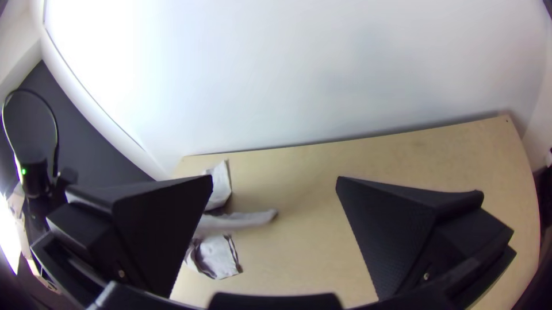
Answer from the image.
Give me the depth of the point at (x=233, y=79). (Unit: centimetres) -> approx. 45.3 cm
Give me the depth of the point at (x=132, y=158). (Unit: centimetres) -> approx. 127.3 cm
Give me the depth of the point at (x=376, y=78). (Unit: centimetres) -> approx. 35.9 cm
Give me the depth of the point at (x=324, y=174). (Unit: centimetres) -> approx. 44.2 cm
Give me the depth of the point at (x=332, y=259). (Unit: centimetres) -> approx. 30.1 cm
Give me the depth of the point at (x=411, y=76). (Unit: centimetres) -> approx. 32.6 cm
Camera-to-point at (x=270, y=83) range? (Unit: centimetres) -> approx. 44.0 cm
